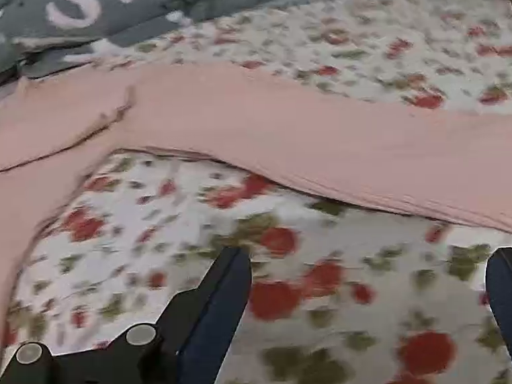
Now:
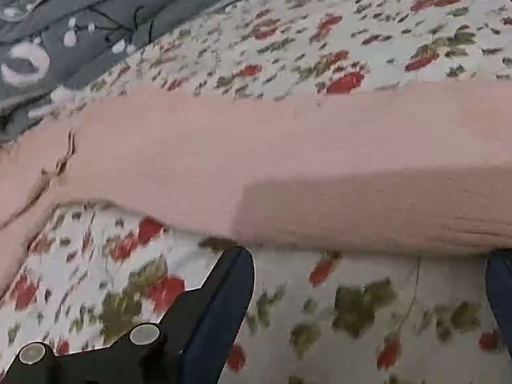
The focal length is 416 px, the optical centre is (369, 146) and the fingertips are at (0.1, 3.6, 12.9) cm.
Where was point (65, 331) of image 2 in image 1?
[158, 264]
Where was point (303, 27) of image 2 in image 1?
[375, 44]
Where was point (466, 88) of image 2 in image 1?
out of view
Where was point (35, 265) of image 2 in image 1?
[97, 202]
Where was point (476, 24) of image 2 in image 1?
out of view
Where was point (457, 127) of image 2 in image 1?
out of view
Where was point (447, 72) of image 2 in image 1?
out of view
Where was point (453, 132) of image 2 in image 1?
out of view
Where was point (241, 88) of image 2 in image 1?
[322, 84]
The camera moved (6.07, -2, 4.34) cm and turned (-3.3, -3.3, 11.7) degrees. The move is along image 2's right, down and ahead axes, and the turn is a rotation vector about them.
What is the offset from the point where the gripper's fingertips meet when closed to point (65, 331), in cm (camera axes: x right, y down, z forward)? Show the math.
In image 1: (158, 264)
Lens distortion: too large to triangulate
Depth ≈ 14.0 cm
Right of the camera ≈ -14.1 cm
Down from the camera ≈ 8.6 cm
Offset = (right, down, depth) - fingertips = (-14.1, 8.6, 14.0) - (0.1, 3.6, 12.9) = (-14.2, 5.0, 1.1) cm
Between the fingers? no
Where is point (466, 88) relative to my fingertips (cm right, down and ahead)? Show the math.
In image 1: out of view, so can't triangulate
Depth ≈ 16.6 cm
Right of the camera ≈ 4.0 cm
Down from the camera ≈ -2.4 cm
Offset = (right, down, depth) - fingertips = (4.0, -2.4, 16.6) - (0.1, 3.6, 12.9) = (3.9, -6.0, 3.7) cm
Between the fingers? no
